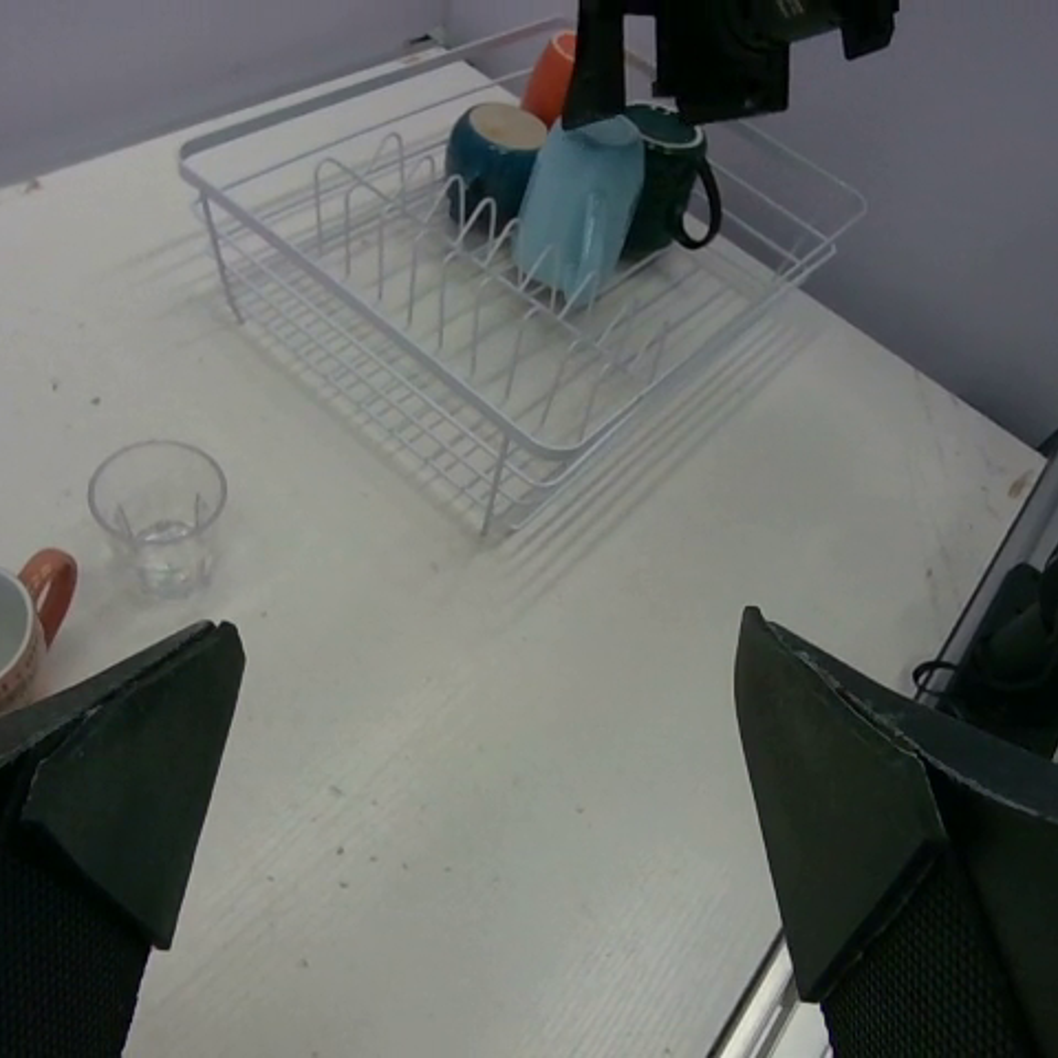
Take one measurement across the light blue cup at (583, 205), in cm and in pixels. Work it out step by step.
True size ≈ 7.5 cm
Edges: (529, 187), (630, 221)
Apparent size = √((630 − 529)² + (221 − 187)²) = 107 px
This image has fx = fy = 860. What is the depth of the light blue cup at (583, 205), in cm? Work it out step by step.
Distance from the camera = focal length × true size ÷ apparent size = 860 × 7.5 ÷ 107 = 60.3 cm
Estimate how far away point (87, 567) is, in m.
0.458
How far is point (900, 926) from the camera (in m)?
0.090
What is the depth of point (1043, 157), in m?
0.648
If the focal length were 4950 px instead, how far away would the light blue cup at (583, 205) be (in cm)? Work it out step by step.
Distance from the camera = focal length × true size ÷ apparent size = 4950 × 7.5 ÷ 107 = 347.0 cm
